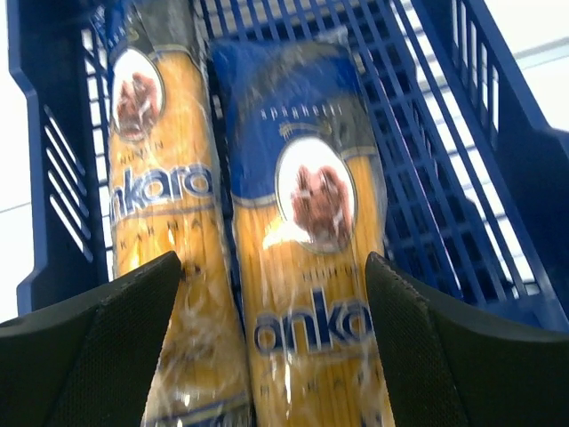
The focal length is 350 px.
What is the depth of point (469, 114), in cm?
19.5
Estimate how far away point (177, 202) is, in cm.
16.0
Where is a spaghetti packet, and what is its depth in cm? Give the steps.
Position in the image: (308, 196)
Opposite edges: (235, 242), (383, 224)
Apparent size = √((383 - 235)² + (242 - 224)²) = 149 px
Real size ≈ 6.9 cm
Depth = focal length · real size / apparent size = 350 · 6.9 / 149 = 16.2 cm
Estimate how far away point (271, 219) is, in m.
0.158
